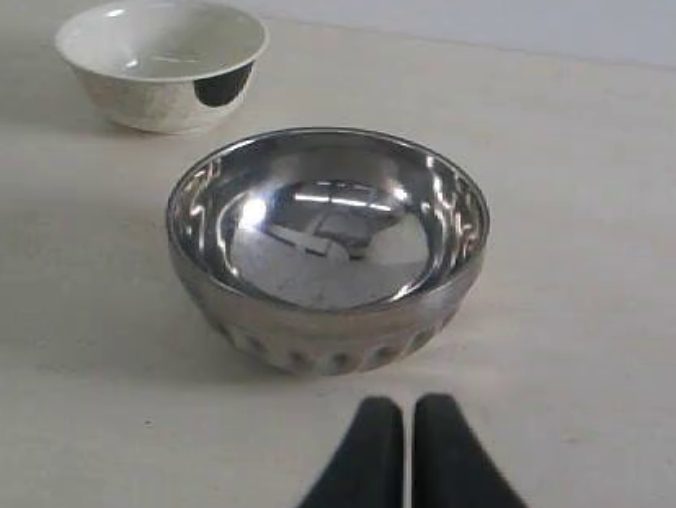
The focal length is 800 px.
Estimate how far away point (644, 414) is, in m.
0.350
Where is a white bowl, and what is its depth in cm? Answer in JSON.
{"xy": [164, 66], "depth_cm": 55.2}
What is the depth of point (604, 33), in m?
0.655
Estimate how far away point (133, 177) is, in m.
0.468
